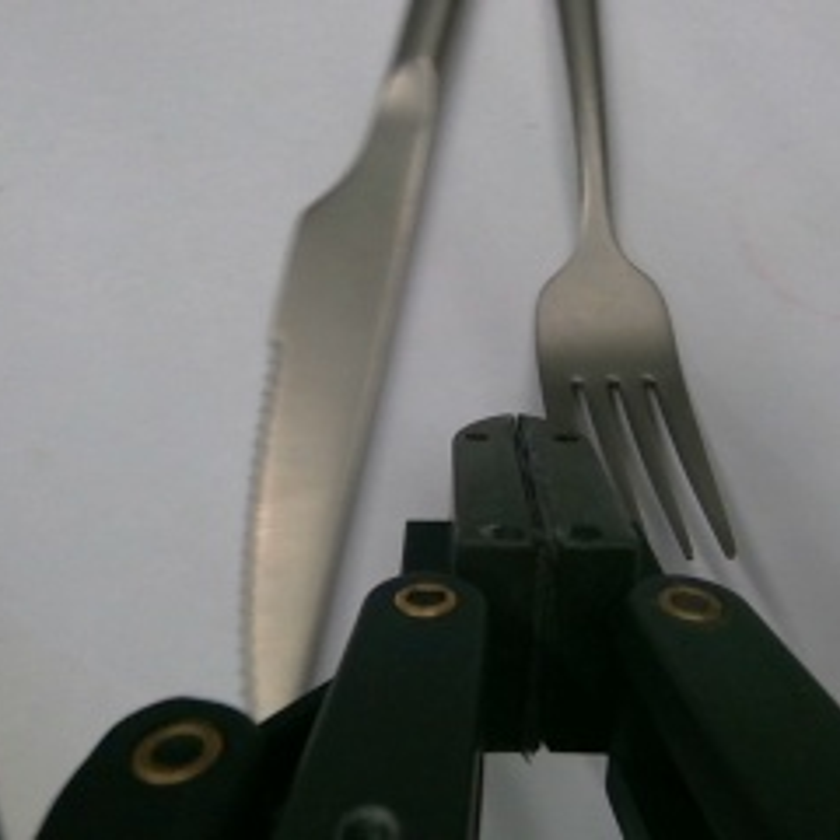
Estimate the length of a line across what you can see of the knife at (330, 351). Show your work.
Real size ≈ 2.0 cm
Edge pixels: (273, 338), (382, 364)
Apparent size = sqrt((382 - 273)^2 + (364 - 338)^2) = 112 px
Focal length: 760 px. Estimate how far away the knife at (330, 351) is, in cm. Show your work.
Distance from the camera = focal length * real size / apparent size = 760 * 2.0 / 112 = 13.6 cm
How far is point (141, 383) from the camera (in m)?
0.13
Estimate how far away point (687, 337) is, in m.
0.13
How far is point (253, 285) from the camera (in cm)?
13.9
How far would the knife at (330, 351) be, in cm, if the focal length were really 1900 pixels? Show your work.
Distance from the camera = focal length * real size / apparent size = 1900 * 2.0 / 112 = 33.9 cm
